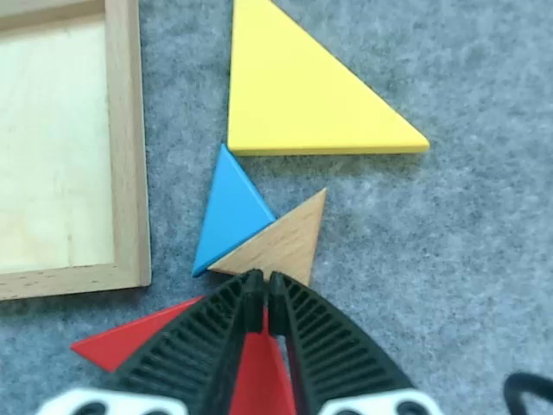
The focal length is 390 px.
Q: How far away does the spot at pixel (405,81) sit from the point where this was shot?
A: Approximately 13.8 centimeters.
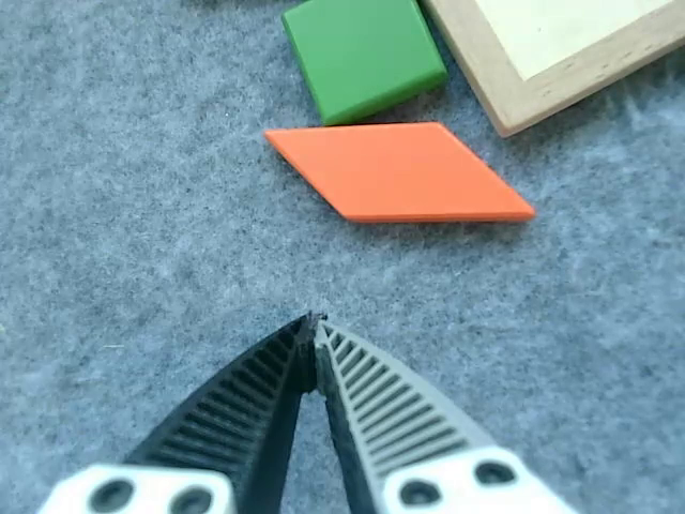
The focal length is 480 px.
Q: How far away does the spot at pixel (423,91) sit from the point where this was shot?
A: Approximately 12.8 centimeters.
